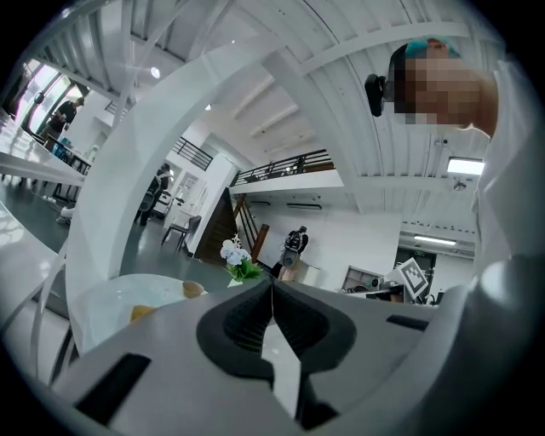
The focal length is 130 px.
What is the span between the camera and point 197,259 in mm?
2279

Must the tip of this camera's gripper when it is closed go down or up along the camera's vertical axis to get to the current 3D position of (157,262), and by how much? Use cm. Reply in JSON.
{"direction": "down", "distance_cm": 60.0}

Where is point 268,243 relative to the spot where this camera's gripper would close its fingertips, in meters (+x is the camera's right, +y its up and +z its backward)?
(-0.124, -0.852, -4.245)

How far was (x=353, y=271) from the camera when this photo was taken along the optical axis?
2510 millimetres

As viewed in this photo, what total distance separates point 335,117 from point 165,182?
11.287ft

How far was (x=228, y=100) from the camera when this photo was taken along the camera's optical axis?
4.247 m

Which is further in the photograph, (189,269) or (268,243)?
(268,243)

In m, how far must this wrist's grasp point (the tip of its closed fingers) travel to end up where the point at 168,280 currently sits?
0.765

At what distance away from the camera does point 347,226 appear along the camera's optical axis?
9.931 feet

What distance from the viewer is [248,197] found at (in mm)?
5428

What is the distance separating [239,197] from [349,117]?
4.470 metres

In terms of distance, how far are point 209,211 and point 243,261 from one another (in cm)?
218.7

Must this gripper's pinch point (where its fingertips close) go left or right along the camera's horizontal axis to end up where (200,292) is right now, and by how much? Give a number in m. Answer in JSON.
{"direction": "left", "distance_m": 0.373}

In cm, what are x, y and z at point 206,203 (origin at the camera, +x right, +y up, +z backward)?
(-142.8, 29.9, -262.7)

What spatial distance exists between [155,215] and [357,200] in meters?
5.860

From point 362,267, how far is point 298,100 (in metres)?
3.250

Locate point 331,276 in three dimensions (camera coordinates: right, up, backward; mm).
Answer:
(1412, -1415, -2740)

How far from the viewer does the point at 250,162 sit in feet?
20.605

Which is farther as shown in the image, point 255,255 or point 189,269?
point 255,255

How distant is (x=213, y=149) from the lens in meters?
5.346

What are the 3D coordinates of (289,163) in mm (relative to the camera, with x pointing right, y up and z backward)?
(591, 1751, -4063)

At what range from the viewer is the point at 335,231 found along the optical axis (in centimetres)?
315.8

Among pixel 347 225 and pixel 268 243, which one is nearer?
pixel 347 225

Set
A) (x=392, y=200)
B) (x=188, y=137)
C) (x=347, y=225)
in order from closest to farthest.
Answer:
(x=392, y=200) → (x=347, y=225) → (x=188, y=137)

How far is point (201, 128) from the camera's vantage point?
469.2 cm

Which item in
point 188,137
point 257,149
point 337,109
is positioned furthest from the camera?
point 257,149

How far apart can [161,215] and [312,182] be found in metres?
4.872
